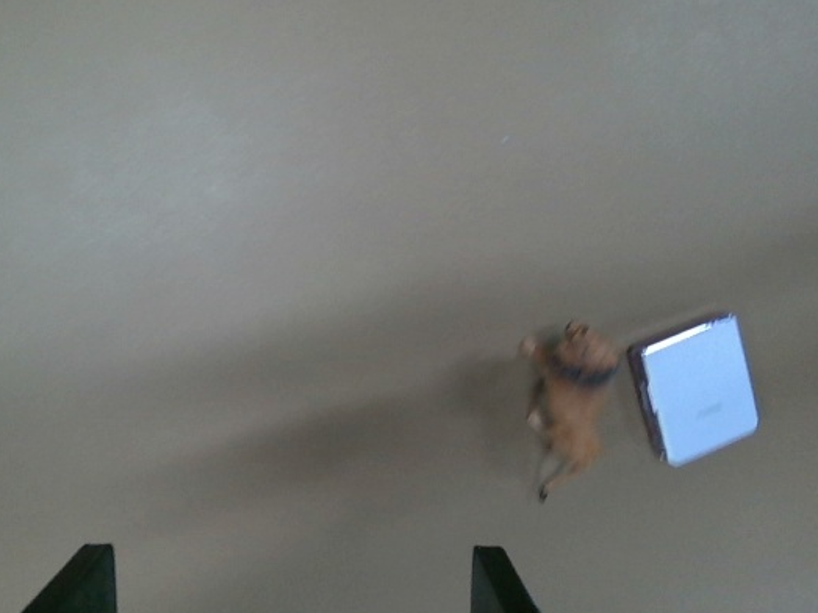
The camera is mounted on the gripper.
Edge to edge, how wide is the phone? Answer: 7.9 centimeters.
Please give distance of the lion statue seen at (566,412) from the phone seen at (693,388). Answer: 9.3 centimeters.
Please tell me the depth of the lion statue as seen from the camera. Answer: 39.8 centimeters.
